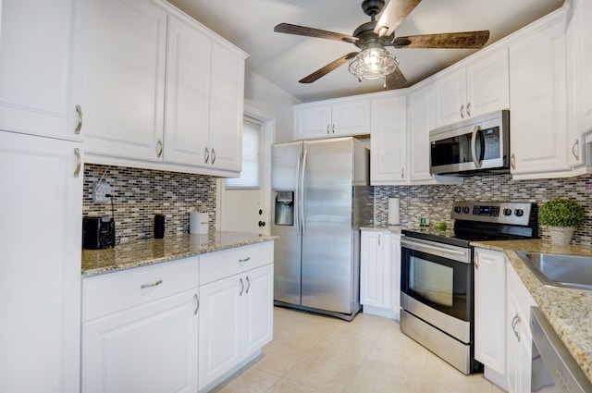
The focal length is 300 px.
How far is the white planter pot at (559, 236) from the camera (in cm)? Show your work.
Edge pixels: (547, 229), (575, 229)
Real span: about 17.6 cm
Span in the image = 575 - 547 = 28 px
Distance from the camera = focal length * real span / span in the image = 300 * 17.6 / 28 = 188.6 cm
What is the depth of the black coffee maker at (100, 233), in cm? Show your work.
Edge pixels: (97, 216), (97, 249)
Real span: about 17.4 cm
Span in the image = 249 - 216 = 33 px
Distance from the camera = focal length * real span / span in the image = 300 * 17.4 / 33 = 158.2 cm
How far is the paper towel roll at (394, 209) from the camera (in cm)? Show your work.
Edge pixels: (393, 197), (393, 225)
Real span: about 30.3 cm
Span in the image = 225 - 197 = 28 px
Distance from the camera = focal length * real span / span in the image = 300 * 30.3 / 28 = 324.6 cm
